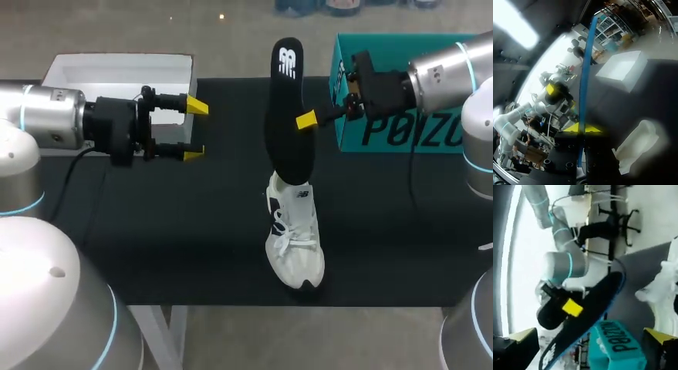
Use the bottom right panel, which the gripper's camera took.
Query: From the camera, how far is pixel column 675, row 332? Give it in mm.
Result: Roughly 261 mm.
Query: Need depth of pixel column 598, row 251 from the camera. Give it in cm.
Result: Roughly 342.2 cm.
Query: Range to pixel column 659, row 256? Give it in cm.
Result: Close to 47.1 cm.
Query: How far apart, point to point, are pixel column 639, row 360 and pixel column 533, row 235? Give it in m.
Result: Around 3.365 m, point to point.
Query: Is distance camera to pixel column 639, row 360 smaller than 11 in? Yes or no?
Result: no
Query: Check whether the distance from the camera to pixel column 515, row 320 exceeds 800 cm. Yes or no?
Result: no
